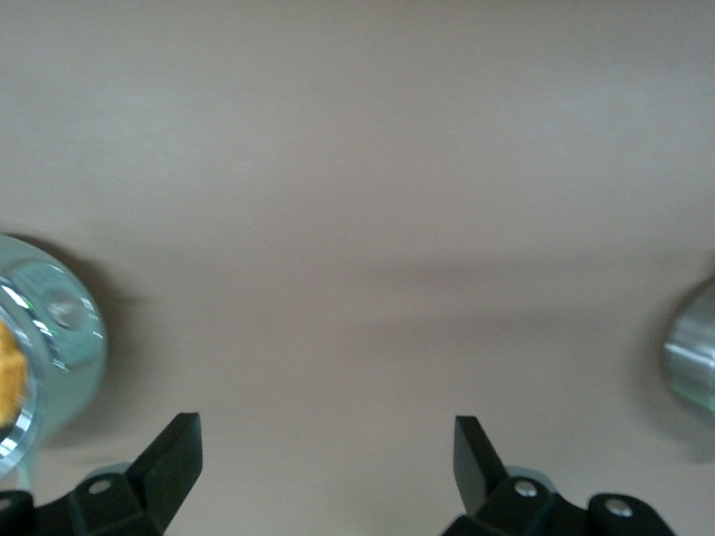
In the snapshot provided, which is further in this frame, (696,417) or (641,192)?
(696,417)

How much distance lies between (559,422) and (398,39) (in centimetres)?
53.7

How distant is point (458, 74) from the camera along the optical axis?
0.494m

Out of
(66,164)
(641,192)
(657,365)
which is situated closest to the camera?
(66,164)

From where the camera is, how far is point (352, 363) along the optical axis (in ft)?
1.810

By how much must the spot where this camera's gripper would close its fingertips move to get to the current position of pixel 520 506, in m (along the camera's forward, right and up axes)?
(-0.065, 0.047, 0.005)

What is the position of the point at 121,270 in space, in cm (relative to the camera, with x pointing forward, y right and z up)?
(50.7, -28.2, -0.1)

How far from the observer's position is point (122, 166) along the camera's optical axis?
19.08 inches

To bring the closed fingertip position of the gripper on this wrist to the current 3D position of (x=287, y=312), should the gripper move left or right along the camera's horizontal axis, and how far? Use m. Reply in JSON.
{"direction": "left", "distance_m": 0.078}

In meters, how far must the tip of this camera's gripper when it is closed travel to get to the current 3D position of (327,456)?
0.454

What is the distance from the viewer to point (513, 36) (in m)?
0.490

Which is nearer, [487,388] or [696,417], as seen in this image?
[487,388]

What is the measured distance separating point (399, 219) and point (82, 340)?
1.202 feet

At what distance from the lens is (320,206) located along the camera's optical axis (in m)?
0.510

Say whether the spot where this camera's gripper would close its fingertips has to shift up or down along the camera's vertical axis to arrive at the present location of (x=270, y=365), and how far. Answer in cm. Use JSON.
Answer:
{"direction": "down", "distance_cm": 6.1}

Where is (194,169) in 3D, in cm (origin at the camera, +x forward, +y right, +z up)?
(49.1, -18.9, 11.5)

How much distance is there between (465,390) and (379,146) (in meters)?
0.332

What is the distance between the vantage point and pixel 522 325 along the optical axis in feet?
1.841

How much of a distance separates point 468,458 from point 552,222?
1.545ft

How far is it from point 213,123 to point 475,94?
0.987 feet

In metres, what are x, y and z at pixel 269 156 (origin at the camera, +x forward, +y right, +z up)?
(0.495, -0.104, 0.129)

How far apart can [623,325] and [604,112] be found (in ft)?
0.908

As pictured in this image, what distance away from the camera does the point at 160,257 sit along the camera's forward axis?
50.7 cm

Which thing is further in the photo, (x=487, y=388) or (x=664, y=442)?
(x=664, y=442)

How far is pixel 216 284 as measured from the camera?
519mm

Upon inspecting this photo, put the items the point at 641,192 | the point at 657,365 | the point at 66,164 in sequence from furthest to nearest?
the point at 657,365 > the point at 641,192 > the point at 66,164

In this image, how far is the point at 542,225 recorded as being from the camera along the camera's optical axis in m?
0.537
